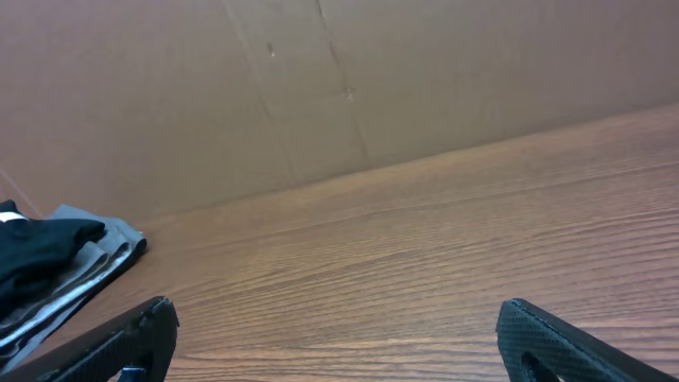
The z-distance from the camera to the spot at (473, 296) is 31.6 centimetres.
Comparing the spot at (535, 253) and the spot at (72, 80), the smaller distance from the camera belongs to the spot at (535, 253).
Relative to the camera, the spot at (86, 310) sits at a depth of 51.1 centimetres.
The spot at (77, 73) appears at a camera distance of 63.4 centimetres.
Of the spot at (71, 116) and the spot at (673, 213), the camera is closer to the spot at (673, 213).
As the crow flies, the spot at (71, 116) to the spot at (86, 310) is 40.1 centimetres.
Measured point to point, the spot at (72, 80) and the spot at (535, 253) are 80.5 centimetres apart.
